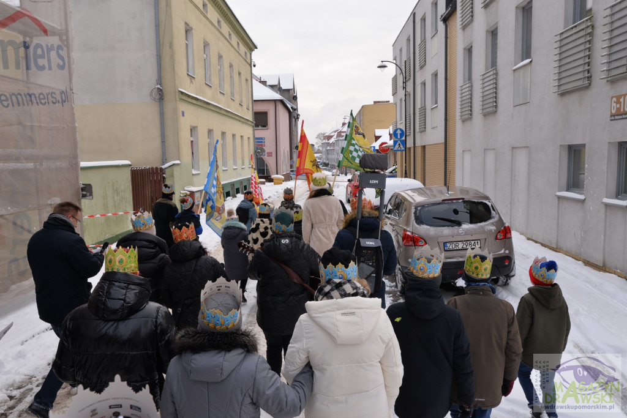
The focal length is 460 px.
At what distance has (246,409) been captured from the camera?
233 centimetres

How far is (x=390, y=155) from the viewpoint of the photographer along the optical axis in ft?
144

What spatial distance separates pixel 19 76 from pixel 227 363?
6593mm

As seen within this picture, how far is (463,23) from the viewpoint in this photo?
16.6 metres

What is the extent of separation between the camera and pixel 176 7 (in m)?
15.5

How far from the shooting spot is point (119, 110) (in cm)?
1541

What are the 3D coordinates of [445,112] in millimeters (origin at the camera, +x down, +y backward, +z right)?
(-4242, -20141, 5823)

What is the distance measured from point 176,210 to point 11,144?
257cm

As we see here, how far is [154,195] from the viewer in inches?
585

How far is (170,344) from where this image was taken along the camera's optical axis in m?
2.78

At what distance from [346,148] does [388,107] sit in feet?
213

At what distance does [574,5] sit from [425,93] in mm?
15157

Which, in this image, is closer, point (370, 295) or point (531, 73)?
point (370, 295)

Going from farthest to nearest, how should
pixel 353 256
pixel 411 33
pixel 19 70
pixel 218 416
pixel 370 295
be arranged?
pixel 411 33 → pixel 19 70 → pixel 370 295 → pixel 353 256 → pixel 218 416

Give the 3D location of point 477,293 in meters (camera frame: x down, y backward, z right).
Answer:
(0.60, -3.23, 1.16)

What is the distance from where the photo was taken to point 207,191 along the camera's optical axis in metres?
8.71

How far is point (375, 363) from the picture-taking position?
253 centimetres

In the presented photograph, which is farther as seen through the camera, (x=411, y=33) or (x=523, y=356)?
(x=411, y=33)

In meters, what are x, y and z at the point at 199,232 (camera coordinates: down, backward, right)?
(0.40, -7.55, -1.89)

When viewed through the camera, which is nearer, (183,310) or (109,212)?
(183,310)

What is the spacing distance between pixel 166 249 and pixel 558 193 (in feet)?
27.7

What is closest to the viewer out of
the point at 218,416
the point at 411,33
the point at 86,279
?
the point at 218,416

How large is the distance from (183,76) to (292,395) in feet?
51.0
